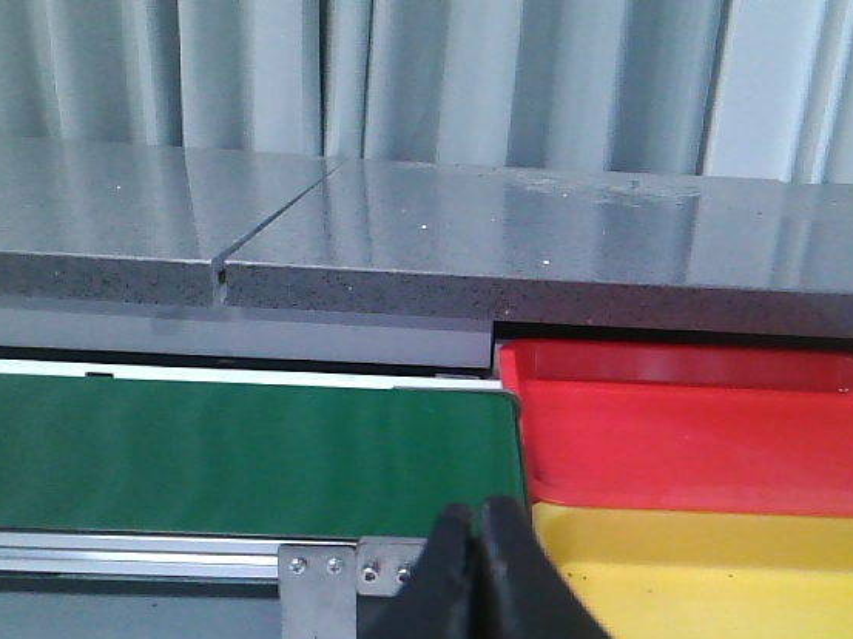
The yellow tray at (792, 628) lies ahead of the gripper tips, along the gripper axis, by 213 millimeters.
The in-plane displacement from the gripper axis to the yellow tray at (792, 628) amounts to 154 millimeters right and 192 millimeters down.
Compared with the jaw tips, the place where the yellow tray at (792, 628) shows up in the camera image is lower.
